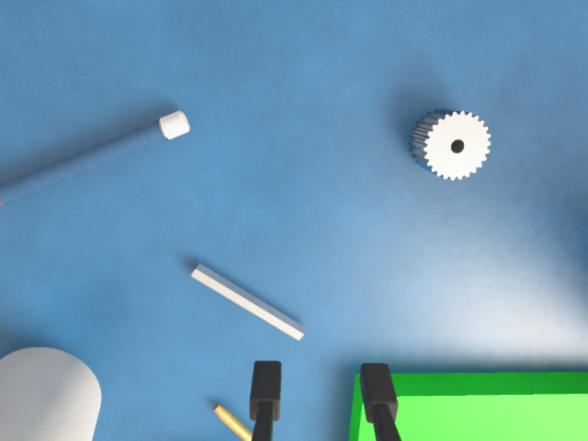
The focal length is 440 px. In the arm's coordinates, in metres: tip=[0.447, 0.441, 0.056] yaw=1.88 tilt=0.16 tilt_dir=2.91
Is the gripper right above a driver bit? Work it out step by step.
Driver bit: at (247, 301)
Going straight down, the gripper lands at: (296, 260)
Error right in the image ≈ -0.025 m
Error up in the image ≈ -0.019 m
Image right, in the arm's axes = (cos(yaw), sin(yaw)) = (cos(1.88), sin(1.88)) = (-0.304, 0.953)
Image up, in the arm's axes = (-sin(yaw), cos(yaw)) = (-0.953, -0.304)
Move = error right * image right + error up * image up = -0.025 * (-0.304, 0.953) + (-0.019) * (-0.953, -0.304) = (0.026, -0.018) m
Goal = tip + move = (0.447, 0.441) + (0.026, -0.018) = (0.473, 0.423) m
Length of the move = sqrt(0.026^2 + (-0.018)^2) = 0.032 m
Lined up (within 0.02 m)? 0.032 >= 0.02, so no
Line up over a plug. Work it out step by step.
Plug: at (232, 423)
Going straight down, the gripper lands at: (296, 260)
Error right in the image ≈ -0.034 m
Error up in the image ≈ -0.095 m
Image right, in the arm's axes = (cos(yaw), sin(yaw)) = (cos(1.88), sin(1.88)) = (-0.304, 0.953)
Image up, in the arm's axes = (-sin(yaw), cos(yaw)) = (-0.953, -0.304)
Move = error right * image right + error up * image up = -0.034 * (-0.304, 0.953) + (-0.095) * (-0.953, -0.304) = (0.101, -0.004) m
Goal = tip + move = (0.447, 0.441) + (0.101, -0.004) = (0.548, 0.437) m
Length of the move = sqrt(0.101^2 + (-0.004)^2) = 0.101 m
Lined up before the move (within 0.02 m)? 0.101 >= 0.02, so no
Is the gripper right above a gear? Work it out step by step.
Gear: at (439, 139)
Going straight down, the gripper lands at: (296, 260)
Error right in the image ≈ 0.060 m
Error up in the image ≈ 0.065 m
Image right, in the arm's axes = (cos(yaw), sin(yaw)) = (cos(1.88), sin(1.88)) = (-0.304, 0.953)
Image up, in the arm's axes = (-sin(yaw), cos(yaw)) = (-0.953, -0.304)
Move = error right * image right + error up * image up = 0.060 * (-0.304, 0.953) + 0.065 * (-0.953, -0.304) = (-0.080, 0.037) m
Goal = tip + move = (0.447, 0.441) + (-0.080, 0.037) = (0.367, 0.478) m
Length of the move = sqrt((-0.080)^2 + 0.037^2) = 0.088 m
Lined up (within 0.02 m)? 0.088 >= 0.02, so no
